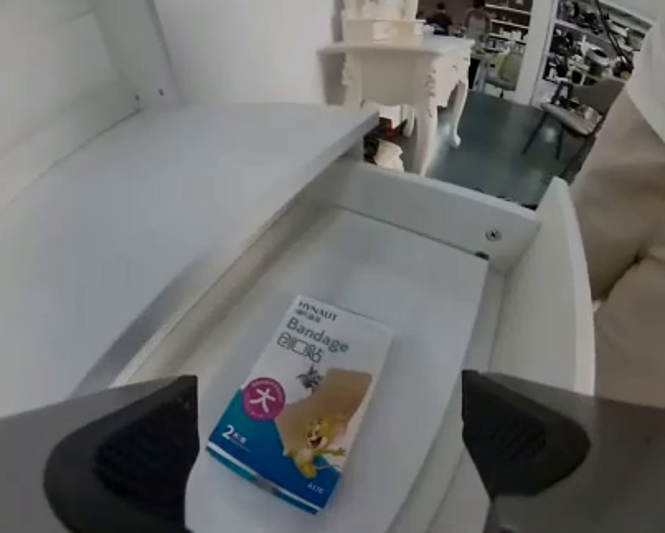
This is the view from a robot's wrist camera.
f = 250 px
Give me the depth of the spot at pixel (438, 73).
68.5 cm
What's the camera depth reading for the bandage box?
15.2 cm
